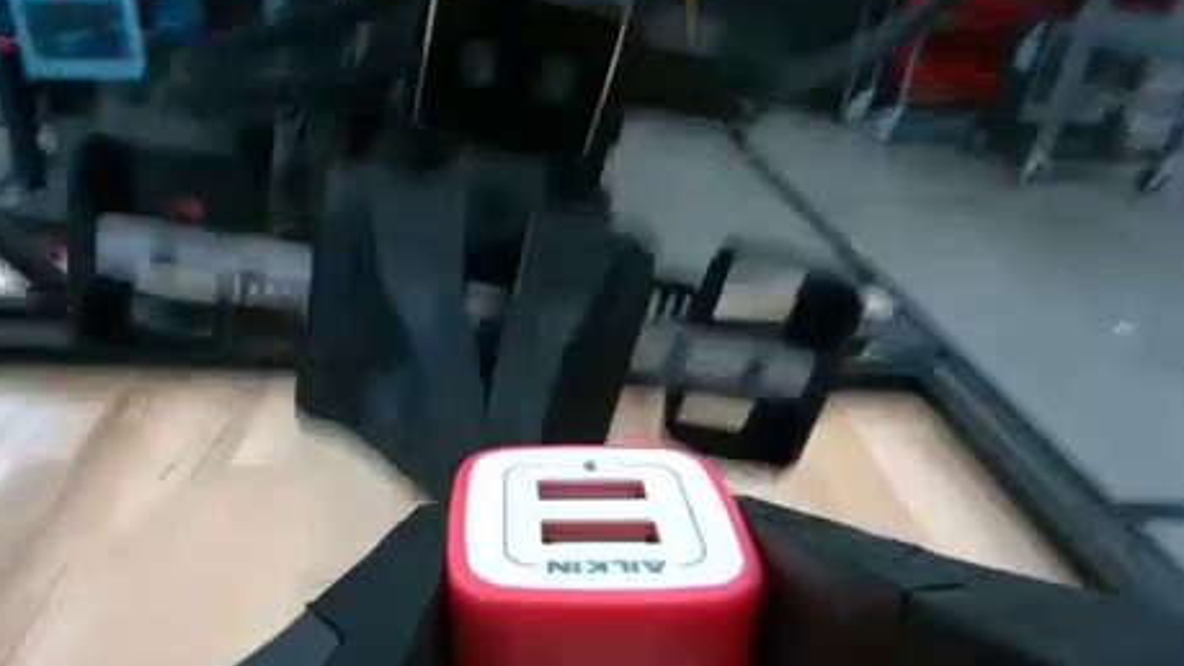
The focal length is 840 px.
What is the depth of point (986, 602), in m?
0.060
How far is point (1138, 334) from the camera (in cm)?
231.0
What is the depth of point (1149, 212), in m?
3.231
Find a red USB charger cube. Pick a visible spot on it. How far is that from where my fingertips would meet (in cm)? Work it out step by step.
Where the fingertips would meet: pixel (562, 536), depth ≈ 10.9 cm
Red USB charger cube: pixel (602, 600), depth ≈ 7.9 cm
Forward = object depth − fingertip depth = 7.9 − 10.9 = -3.0 cm
Right of the fingertips ≈ 0.1 cm
Down from the fingertips ≈ 0.1 cm
Distance = √(forward² + right² + down²) = √((-3.0)² + 0.1² + 0.1²) = 3.0 cm
